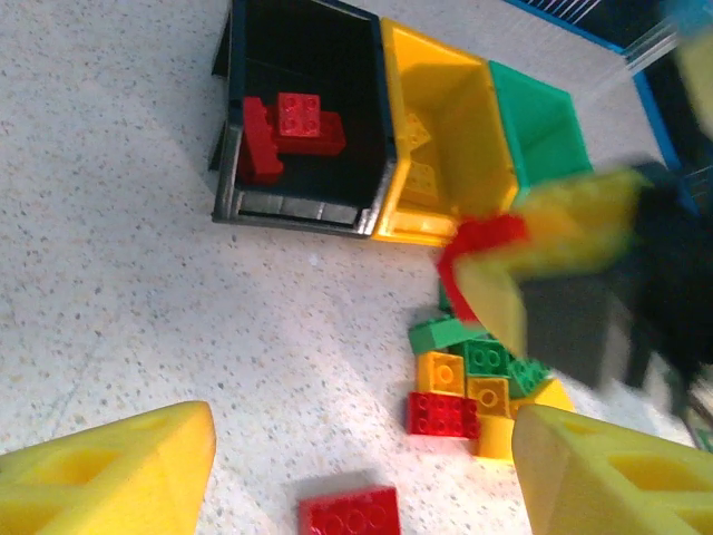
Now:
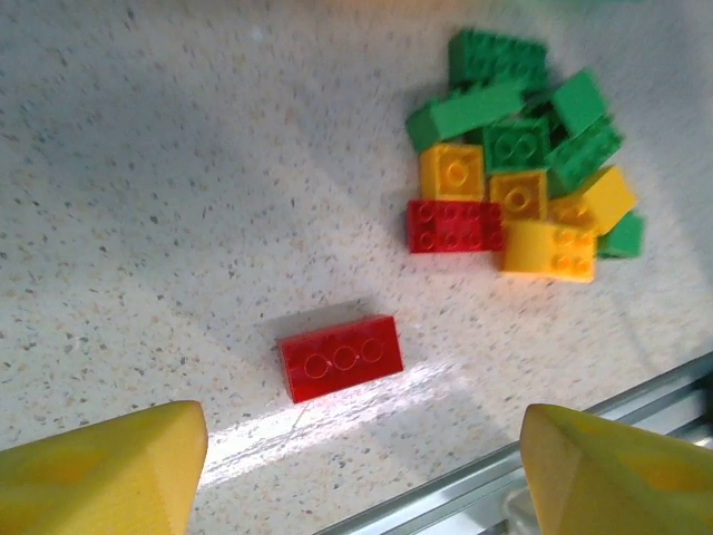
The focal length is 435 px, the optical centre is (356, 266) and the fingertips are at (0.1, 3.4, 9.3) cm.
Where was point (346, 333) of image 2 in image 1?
[355, 499]
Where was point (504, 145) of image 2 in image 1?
[478, 355]
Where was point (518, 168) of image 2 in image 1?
[488, 374]
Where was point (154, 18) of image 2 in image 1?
[248, 242]
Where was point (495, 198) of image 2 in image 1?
[472, 395]
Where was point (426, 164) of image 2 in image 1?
[422, 364]
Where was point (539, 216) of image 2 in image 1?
[505, 413]
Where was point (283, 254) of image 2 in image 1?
[311, 425]
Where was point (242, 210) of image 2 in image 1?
[286, 385]
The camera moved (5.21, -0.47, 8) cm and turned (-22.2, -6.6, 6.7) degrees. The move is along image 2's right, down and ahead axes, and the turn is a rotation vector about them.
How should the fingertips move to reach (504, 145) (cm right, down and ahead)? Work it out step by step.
In image 1: (478, 355)
Lens distortion: small
Corrected for the turn = (478, 355) rotated by (22.2, 6.6, -6.7) degrees = (535, 166)
Disparity in x = 535 − 504 = 31 px
Pixels from centre = 535 − 356 = 179 px
Depth = (focal length × move right − pixels from centre × move ahead) / disparity = (435 × 5.21 − 179 × 8) / 31 = (2266.35 − 1432) / 31 = 834.35 / 31 = 26.9 cm
Right of the camera = (x − centre x) × depth / focal length = (504 − 356) × 26.9 / 435 = 9.2 cm
Down from the camera = (y − centre y) × depth / focal length = (145 − 266) × 26.9 / 435 = -7.5 cm
From the fingertips = (right, down, depth) − fingertips = (9.2, -7.5, 26.9) − (0.1, 3.4, 9.3) = (9.1, -10.9, 17.6) cm
Would closing now pinch that exact spot? no
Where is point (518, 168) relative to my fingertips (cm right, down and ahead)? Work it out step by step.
In image 1: (488, 374)
Lens distortion: small
Corrected for the turn = (488, 374) rotated by (22.2, 6.6, -6.7) degrees = (545, 184)
Disparity in x = 545 − 518 = 27 px
Pixels from centre = 545 − 356 = 189 px
Depth = (focal length × move right − pixels from centre × move ahead) / disparity = (435 × 5.21 − 189 × 8) / 27 = (2266.35 − 1512) / 27 = 754.35 / 27 = 27.9 cm
Right of the camera = (x − centre x) × depth / focal length = (518 − 356) × 27.9 / 435 = 10.4 cm
Down from the camera = (y − centre y) × depth / focal length = (168 − 266) × 27.9 / 435 = -6.3 cm
From the fingertips = (right, down, depth) − fingertips = (10.4, -6.3, 27.9) − (0.1, 3.4, 9.3) = (10.3, -9.7, 18.6) cm
Would closing now pinch that exact spot? no
